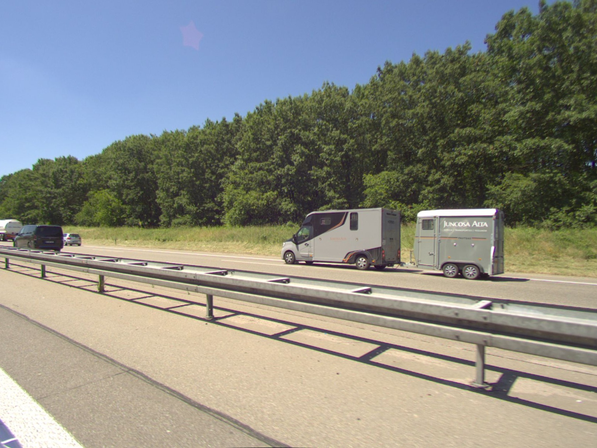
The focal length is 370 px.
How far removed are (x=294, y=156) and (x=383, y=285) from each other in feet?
116

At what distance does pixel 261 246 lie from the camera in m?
33.1

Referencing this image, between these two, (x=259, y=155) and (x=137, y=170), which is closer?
(x=259, y=155)

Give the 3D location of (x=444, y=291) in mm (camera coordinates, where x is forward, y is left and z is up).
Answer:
(10539, -4002, -1802)

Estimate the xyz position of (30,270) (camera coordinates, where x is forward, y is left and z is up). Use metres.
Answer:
(12.73, 9.60, -1.64)

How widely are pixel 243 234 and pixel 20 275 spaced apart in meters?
25.3

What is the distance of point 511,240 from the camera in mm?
13872

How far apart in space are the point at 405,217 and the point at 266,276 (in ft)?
21.8

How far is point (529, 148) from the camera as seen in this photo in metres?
29.0

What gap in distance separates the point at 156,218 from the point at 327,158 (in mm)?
41243

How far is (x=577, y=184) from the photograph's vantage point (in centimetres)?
2972

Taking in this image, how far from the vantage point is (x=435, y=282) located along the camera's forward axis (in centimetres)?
1307

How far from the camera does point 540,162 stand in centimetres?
3292

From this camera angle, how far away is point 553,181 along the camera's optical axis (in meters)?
29.7

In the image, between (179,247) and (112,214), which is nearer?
(179,247)

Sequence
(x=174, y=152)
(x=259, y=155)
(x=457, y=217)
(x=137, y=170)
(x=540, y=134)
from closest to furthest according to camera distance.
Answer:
(x=457, y=217), (x=540, y=134), (x=259, y=155), (x=174, y=152), (x=137, y=170)

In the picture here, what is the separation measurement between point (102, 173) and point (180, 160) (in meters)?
27.2

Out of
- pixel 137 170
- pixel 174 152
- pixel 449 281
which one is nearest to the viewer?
pixel 449 281

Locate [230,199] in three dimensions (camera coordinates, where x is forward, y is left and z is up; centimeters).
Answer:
(4904, 908, 316)

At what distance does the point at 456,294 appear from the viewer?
33.3 feet

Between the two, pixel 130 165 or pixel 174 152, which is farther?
pixel 130 165

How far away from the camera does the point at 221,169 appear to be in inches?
2226

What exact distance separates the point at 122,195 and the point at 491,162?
207ft
